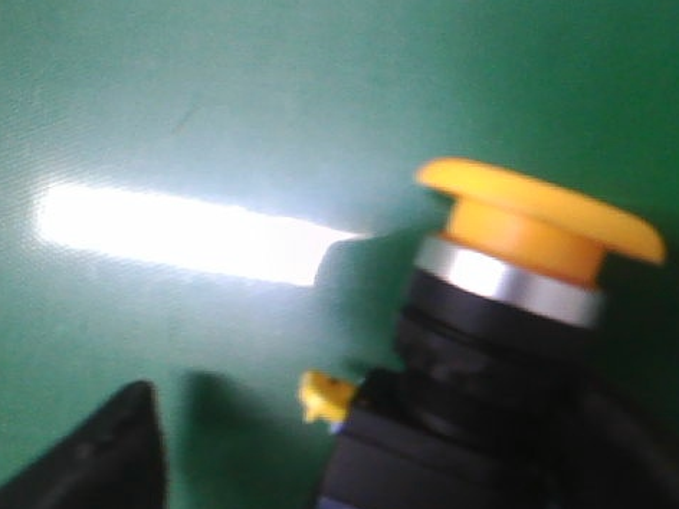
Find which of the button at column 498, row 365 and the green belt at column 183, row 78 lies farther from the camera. The green belt.
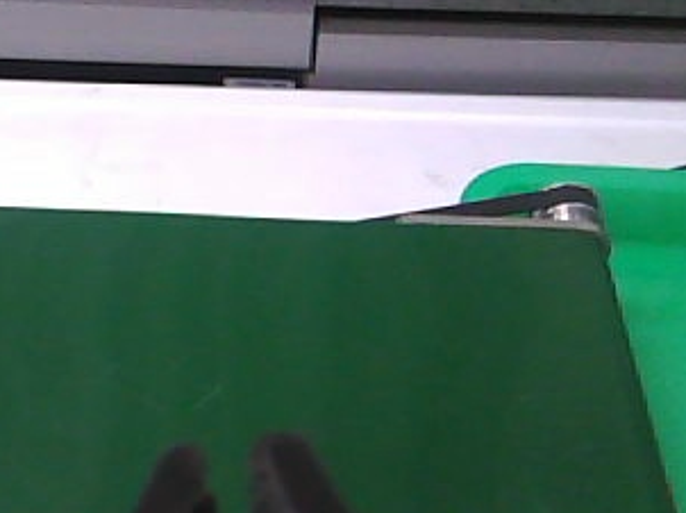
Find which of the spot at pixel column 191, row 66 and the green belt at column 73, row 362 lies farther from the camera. The spot at pixel column 191, row 66.
